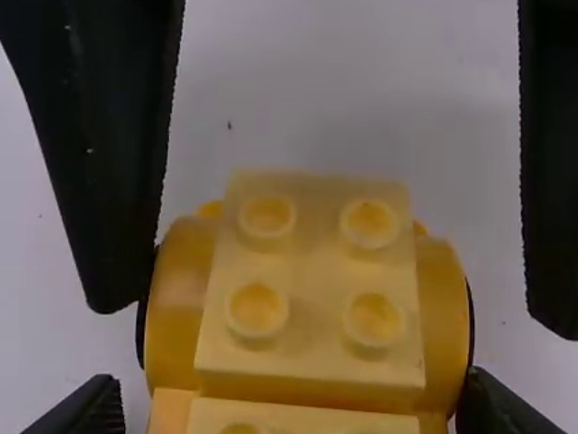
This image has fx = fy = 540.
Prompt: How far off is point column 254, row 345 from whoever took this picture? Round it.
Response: 7cm

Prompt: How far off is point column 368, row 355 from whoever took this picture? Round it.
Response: 7cm

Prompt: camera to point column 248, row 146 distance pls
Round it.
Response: 15cm

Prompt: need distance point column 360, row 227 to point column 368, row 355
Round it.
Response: 2cm

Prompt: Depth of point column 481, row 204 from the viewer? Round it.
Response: 14cm

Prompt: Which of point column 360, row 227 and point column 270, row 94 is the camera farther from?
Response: point column 270, row 94

